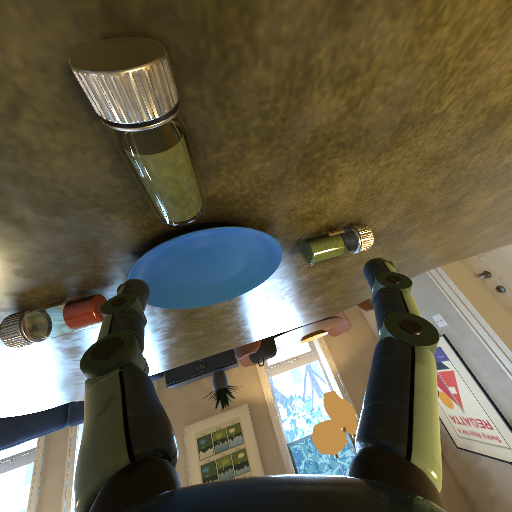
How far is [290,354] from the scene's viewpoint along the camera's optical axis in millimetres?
3329

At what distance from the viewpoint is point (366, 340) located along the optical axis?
10.535 feet

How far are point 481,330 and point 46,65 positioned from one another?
266.0 centimetres

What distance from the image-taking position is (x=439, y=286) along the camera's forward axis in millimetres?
2042

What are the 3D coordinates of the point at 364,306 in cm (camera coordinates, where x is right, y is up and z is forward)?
(87.4, -40.7, 178.4)

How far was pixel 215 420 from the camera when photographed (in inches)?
106.54

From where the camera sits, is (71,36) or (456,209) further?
(456,209)

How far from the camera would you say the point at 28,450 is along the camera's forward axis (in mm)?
2742

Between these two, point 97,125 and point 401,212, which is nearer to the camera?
point 97,125

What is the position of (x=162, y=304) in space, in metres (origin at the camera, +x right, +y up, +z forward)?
(-0.137, -0.071, 0.324)

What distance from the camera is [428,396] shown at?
41 mm

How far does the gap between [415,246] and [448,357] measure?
7.979 feet

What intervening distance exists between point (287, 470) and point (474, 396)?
2.03 metres

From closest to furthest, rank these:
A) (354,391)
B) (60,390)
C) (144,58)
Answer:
(144,58)
(60,390)
(354,391)

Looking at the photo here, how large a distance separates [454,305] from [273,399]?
7.864ft

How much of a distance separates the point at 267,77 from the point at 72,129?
0.405 ft

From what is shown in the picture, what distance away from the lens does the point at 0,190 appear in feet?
0.49

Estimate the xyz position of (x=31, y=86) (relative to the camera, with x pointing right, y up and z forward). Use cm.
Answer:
(-11.4, 8.6, 11.3)

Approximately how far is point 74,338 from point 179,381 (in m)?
2.62

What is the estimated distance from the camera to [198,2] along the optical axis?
0.349 ft

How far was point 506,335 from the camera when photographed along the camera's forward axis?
170.3 centimetres

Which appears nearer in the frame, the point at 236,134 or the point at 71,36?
the point at 71,36

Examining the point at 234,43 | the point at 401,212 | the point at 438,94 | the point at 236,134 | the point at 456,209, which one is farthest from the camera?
the point at 456,209
